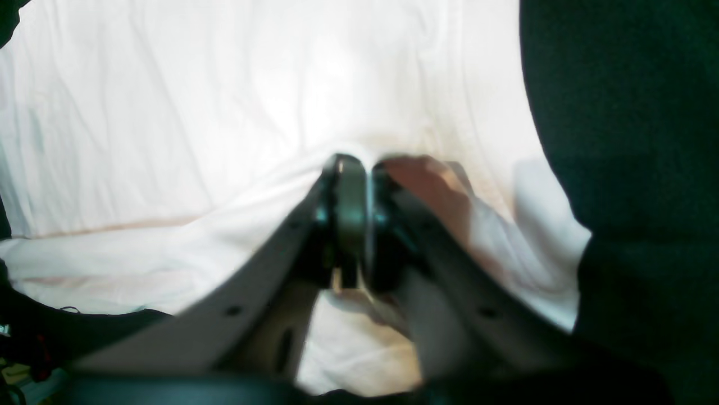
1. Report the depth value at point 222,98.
Approx. 19.7 cm.
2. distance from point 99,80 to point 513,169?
Approx. 32.6 cm.
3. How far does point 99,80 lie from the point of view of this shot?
Approx. 25.8 cm.
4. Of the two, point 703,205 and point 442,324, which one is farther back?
Point 703,205.
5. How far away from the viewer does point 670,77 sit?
Approx. 10.2 cm.
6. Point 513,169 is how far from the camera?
Approx. 13.1 cm.
